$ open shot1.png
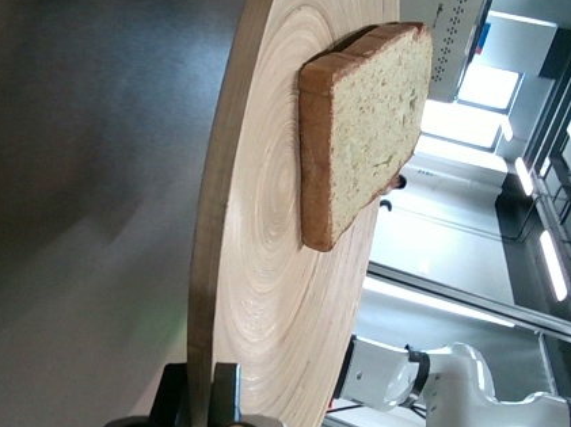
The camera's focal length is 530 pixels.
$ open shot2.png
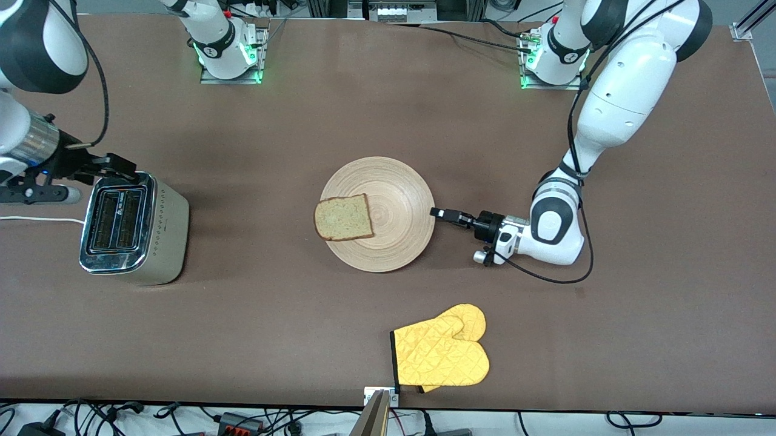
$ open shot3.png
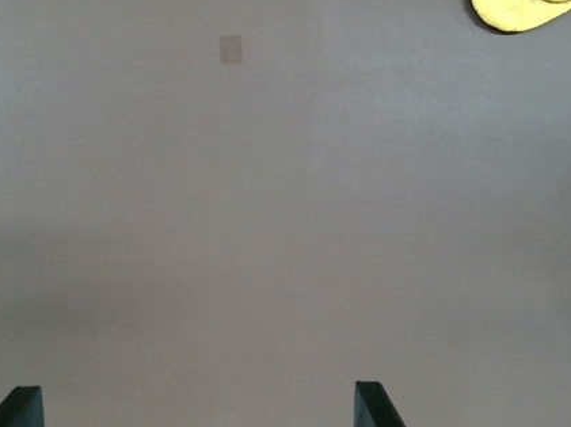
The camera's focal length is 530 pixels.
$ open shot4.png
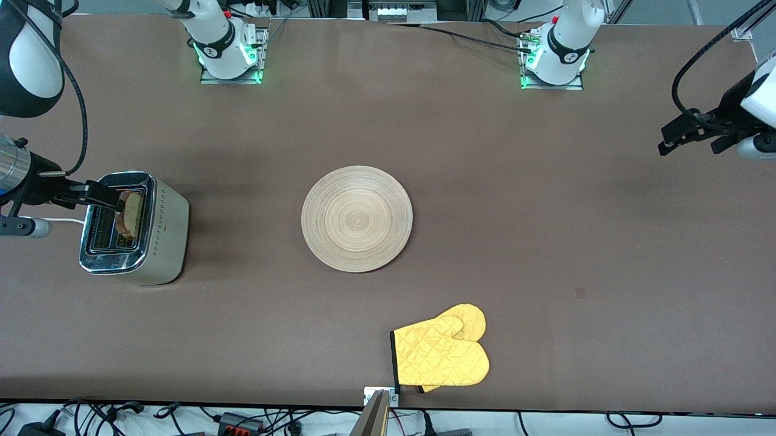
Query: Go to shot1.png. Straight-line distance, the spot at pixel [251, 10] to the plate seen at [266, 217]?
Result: 9.2 cm
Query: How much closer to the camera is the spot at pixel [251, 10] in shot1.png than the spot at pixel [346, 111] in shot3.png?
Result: 45.1 cm
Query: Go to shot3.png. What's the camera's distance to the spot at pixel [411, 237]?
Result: 61.8 cm
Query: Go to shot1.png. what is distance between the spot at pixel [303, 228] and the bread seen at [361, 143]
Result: 4.9 cm
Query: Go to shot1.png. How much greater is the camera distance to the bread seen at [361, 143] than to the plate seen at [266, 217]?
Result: 4.1 cm
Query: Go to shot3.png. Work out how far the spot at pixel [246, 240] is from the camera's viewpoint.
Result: 59.5 cm
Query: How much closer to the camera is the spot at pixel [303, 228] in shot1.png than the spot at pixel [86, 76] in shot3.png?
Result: 29.9 cm
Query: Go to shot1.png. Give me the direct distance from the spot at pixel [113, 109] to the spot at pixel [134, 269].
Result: 9.8 cm
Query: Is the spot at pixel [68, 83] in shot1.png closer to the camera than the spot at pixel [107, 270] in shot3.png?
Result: yes
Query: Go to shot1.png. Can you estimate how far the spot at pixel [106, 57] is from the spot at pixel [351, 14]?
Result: 11.9 cm
